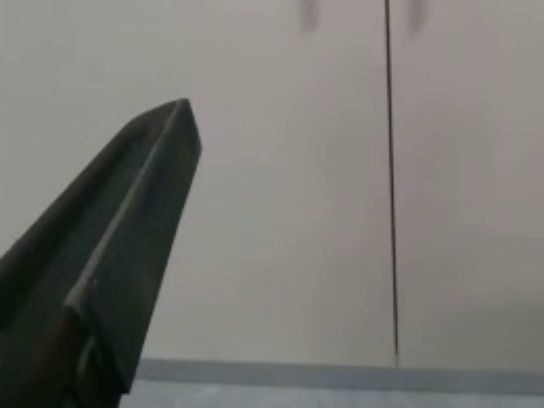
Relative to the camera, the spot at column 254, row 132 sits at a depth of 23.4 inches.
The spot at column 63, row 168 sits 26.0 inches from the camera.
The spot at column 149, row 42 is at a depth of 22.0 inches.
